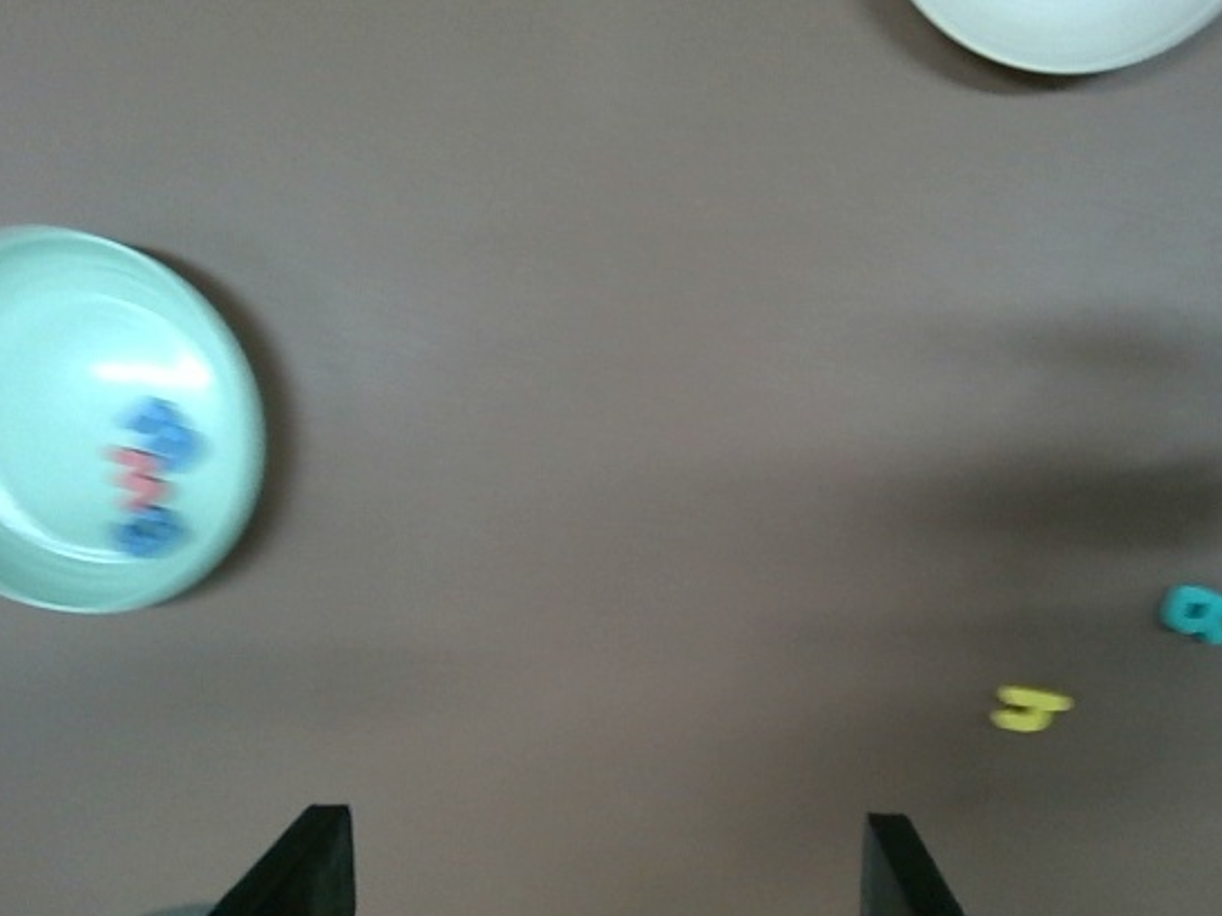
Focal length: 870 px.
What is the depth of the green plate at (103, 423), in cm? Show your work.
Physical size ≈ 19.5 cm
Edge pixels: (102, 240), (102, 611)
Size in the image = 611 - 240 = 371 px
Depth = focal length * physical size / size in the image = 870 * 19.5 / 371 = 45.7 cm
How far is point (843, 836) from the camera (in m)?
0.501
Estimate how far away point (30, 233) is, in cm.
43.1
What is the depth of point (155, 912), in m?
0.518
